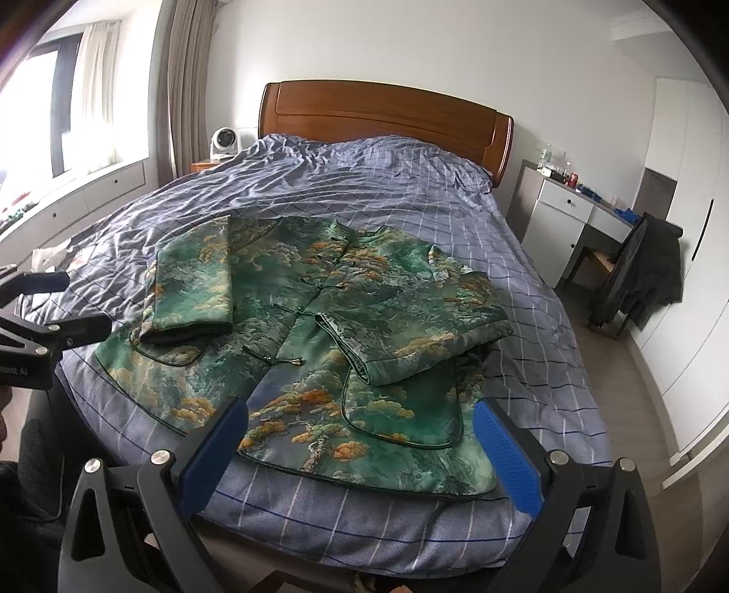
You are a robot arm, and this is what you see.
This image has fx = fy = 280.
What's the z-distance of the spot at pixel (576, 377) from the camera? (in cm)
38.0
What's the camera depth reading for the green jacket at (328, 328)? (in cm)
36.4
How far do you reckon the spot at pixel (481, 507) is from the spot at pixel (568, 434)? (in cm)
17.8
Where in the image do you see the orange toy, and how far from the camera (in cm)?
Not in this picture
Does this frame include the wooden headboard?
Yes
